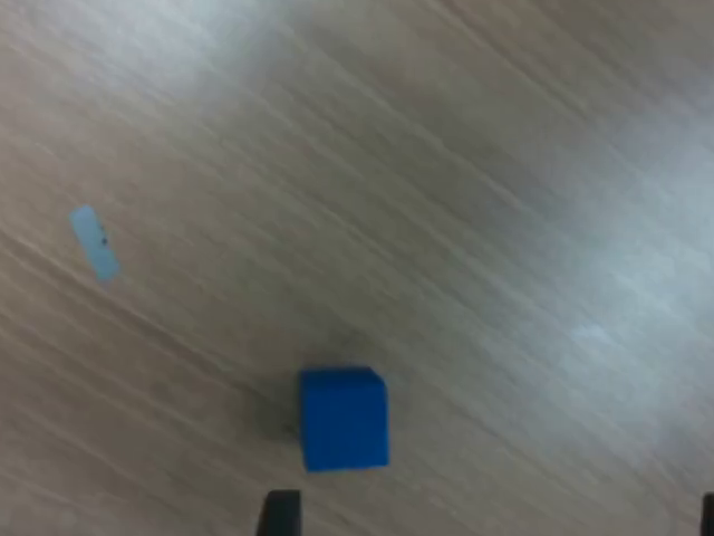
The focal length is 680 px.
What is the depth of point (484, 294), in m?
0.24
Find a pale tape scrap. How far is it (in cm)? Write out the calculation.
Pixel: (94, 240)
Opposite edges: (77, 208), (112, 277)
Span in the image = √((112 − 77)² + (277 − 208)²) = 77 px
Physical span ≈ 2.4 cm
Depth = focal length × physical span / span in the image = 680 × 2.4 / 77 = 21.2 cm
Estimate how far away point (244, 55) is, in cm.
22.1
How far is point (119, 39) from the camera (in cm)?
21.4
